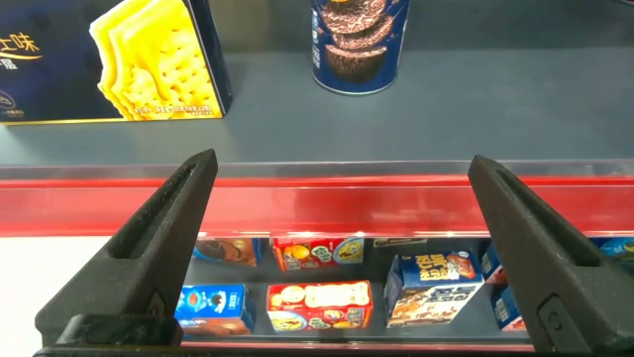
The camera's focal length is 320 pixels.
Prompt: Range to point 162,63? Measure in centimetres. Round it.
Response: 18 cm.

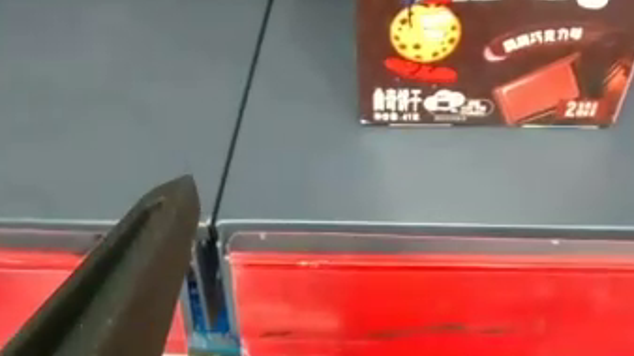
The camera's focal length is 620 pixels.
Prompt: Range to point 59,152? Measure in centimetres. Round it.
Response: 22 cm.

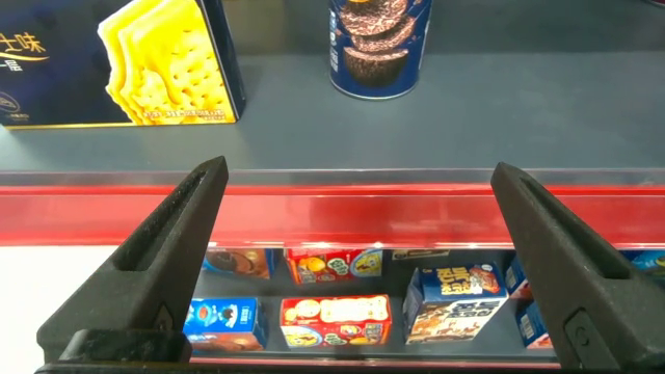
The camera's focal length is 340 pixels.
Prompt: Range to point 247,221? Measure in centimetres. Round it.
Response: 20 cm.

